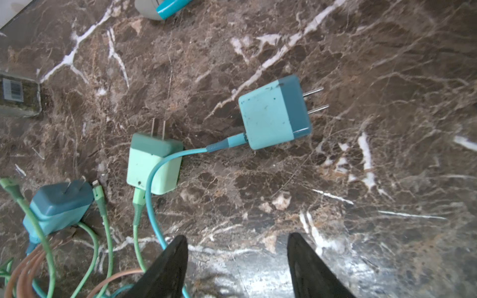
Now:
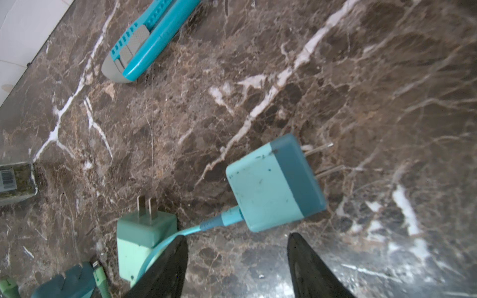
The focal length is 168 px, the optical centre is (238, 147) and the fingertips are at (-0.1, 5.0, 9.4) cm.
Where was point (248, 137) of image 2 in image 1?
[257, 83]
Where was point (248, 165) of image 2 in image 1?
[258, 94]
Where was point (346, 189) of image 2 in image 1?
[326, 132]
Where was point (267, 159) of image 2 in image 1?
[274, 90]
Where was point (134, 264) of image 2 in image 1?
[143, 171]
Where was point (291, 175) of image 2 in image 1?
[290, 103]
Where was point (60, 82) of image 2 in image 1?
[84, 10]
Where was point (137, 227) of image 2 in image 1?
[151, 139]
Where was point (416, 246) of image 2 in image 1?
[367, 177]
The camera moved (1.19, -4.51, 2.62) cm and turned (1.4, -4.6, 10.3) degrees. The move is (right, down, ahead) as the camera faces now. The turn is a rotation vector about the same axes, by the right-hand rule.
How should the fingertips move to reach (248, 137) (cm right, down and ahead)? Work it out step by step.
Match in image 1: (257, 83)
Lens distortion: small, but non-square pixels can throw off triangulation
Depth by eye ≈ 12.0 cm
Right of the camera = (x − centre x) × depth / focal length = (248 − 238) × 12.0 / 168 = 0.7 cm
Down from the camera = (y − centre y) × depth / focal length = (137 − 147) × 12.0 / 168 = -0.7 cm
Offset = (right, down, depth) − fingertips = (0.7, -0.7, 12.0) − (-0.1, 5.0, 9.4) = (0.8, -5.7, 2.6) cm
Between the fingers? no
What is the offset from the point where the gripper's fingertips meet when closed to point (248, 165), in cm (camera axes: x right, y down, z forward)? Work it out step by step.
Match in image 1: (258, 94)
Lens distortion: small
Corrected for the turn = (258, 94) rotated by (-1.4, 4.6, -10.3) degrees = (262, 94)
Shift in y = 94 − 165 = -71 px
Pixels from centre = 94 − 147 = -53 px
Depth = (focal length × move down − pixels from centre × move ahead) / shift = (168 × (-4.51) − (-53) × 2.62) / (-71) = (-757.68 − (-138.86)) / (-71) = -618.82 / (-71) = 8.7 cm
Right of the camera = (x − centre x) × depth / focal length = (248 − 238) × 8.7 / 168 = 0.5 cm
Down from the camera = (y − centre y) × depth / focal length = (165 − 147) × 8.7 / 168 = 0.9 cm
Offset = (right, down, depth) − fingertips = (0.5, 0.9, 8.7) − (-0.1, 5.0, 9.4) = (0.6, -4.1, -0.7) cm
Between the fingers? no
